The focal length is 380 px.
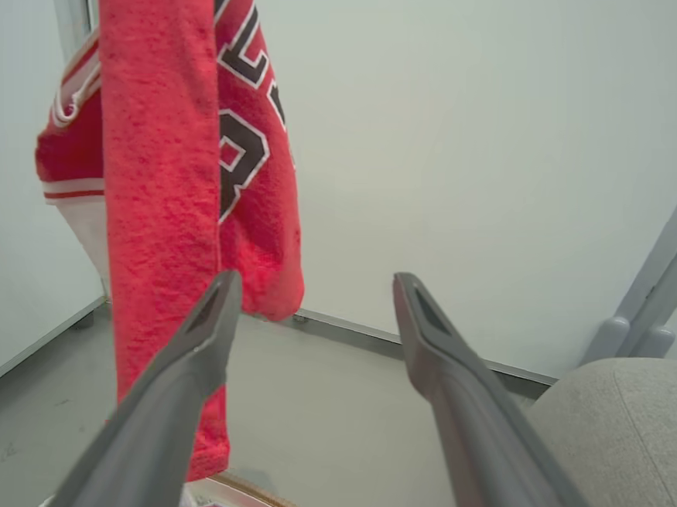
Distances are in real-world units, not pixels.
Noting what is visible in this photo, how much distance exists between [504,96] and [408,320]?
0.572m

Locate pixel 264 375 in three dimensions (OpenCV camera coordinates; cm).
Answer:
(-14.8, 24.6, 75.5)

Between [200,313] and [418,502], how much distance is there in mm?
630

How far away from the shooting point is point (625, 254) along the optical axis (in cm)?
62.1

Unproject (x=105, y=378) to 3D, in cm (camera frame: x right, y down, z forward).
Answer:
(-44.7, 24.2, 68.6)

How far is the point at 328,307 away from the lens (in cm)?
80.5

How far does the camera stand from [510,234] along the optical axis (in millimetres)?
650

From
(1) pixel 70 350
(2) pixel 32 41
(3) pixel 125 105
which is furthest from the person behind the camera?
(1) pixel 70 350

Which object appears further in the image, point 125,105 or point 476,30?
point 476,30

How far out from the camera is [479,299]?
0.713 m

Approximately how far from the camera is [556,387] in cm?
46.3

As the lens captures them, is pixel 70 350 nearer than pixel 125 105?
No

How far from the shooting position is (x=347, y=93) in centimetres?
60.7

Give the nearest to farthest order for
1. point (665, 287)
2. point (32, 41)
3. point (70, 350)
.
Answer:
point (32, 41)
point (665, 287)
point (70, 350)

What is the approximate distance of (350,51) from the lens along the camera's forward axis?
0.576 meters

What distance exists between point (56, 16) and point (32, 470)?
2.296 ft

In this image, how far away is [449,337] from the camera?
0.086 m

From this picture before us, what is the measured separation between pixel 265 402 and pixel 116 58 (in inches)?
26.33

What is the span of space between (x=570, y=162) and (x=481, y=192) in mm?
127

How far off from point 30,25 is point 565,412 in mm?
847

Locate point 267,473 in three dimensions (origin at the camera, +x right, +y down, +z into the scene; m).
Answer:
(-0.111, 0.345, 0.582)

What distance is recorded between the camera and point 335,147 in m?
0.652
